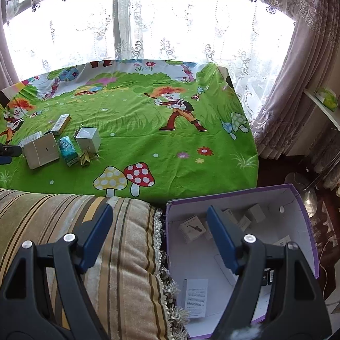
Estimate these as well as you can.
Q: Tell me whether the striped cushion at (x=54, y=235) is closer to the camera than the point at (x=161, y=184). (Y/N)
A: Y.
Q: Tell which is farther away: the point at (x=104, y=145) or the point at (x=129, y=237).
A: The point at (x=104, y=145).
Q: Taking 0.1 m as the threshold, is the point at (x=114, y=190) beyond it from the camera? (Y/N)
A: Y.
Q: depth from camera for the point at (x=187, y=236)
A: ~0.293 m.
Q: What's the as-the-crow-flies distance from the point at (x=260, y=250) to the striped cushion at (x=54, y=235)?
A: ~0.188 m.
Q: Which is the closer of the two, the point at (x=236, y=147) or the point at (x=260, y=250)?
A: The point at (x=260, y=250).
